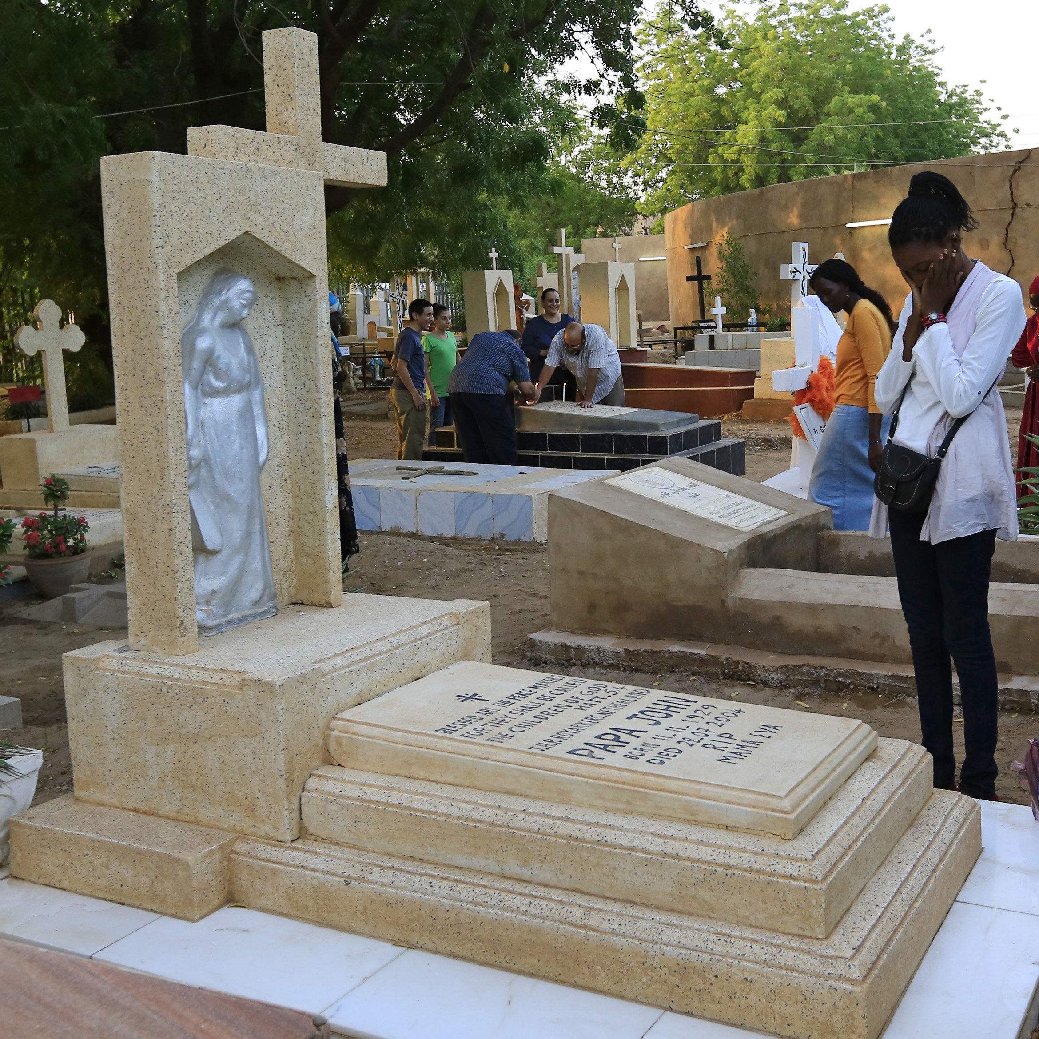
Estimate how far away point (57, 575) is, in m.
6.992
